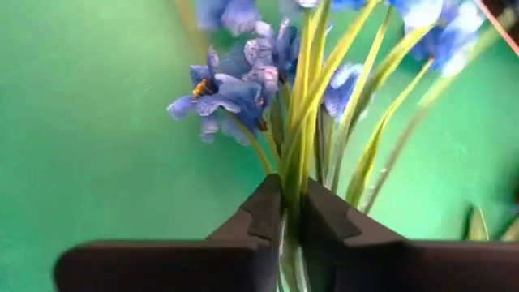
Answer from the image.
Lining up the fingers on the blue sprig at pixel [241, 84] means moving them 1.8cm left and 4.0cm up.
